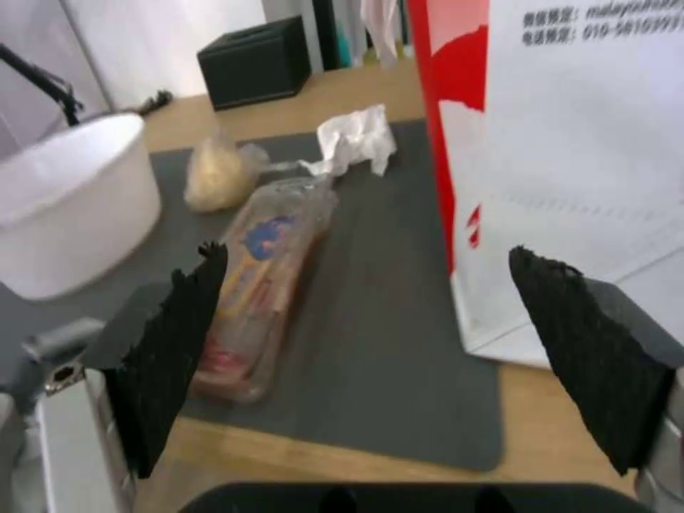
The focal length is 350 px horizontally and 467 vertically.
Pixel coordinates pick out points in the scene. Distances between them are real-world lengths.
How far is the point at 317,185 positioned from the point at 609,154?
0.265 m

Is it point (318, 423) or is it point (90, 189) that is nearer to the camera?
point (318, 423)

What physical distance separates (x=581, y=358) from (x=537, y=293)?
20mm

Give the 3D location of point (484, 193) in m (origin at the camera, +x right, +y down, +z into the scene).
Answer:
(0.082, -0.028, 0.202)

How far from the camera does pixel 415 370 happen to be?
254 millimetres

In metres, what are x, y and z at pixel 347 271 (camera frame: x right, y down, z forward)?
(0.003, 0.010, 0.334)

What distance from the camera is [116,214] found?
40.9 centimetres

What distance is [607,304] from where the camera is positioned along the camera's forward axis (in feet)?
0.277

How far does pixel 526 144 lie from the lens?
0.586ft

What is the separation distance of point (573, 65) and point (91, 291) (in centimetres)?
46.4

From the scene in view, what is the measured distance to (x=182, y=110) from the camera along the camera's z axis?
837 millimetres

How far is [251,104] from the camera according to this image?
74.8cm

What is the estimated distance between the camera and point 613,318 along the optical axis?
0.264ft

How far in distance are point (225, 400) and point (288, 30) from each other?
0.594m

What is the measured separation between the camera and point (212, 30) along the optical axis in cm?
82.6

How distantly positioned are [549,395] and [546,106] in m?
0.139

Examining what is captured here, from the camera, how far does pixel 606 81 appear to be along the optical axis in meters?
0.152

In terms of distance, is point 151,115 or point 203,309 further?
point 151,115

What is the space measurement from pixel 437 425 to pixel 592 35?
7.01 inches

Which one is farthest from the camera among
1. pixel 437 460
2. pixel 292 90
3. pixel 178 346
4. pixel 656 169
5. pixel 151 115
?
pixel 151 115

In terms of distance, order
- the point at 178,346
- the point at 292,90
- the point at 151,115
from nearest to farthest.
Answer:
the point at 178,346
the point at 292,90
the point at 151,115

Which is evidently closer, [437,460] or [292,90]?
[437,460]

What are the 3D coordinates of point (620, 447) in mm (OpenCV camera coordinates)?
(63, 33, 80)
